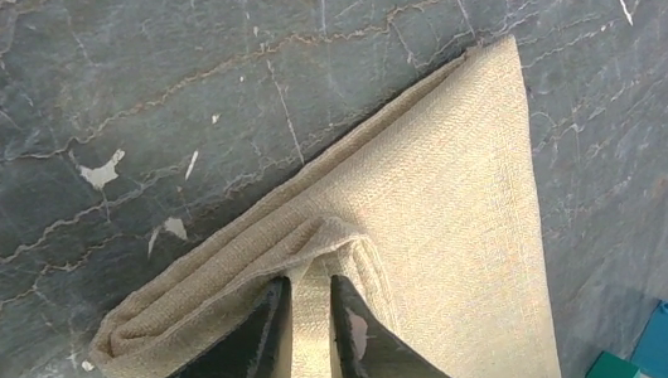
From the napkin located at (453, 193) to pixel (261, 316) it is 10.9 cm.
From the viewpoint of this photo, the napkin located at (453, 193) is 19.8 cm away.
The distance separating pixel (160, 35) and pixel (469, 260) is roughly 14.6 cm.
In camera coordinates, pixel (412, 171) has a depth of 18.1 cm.
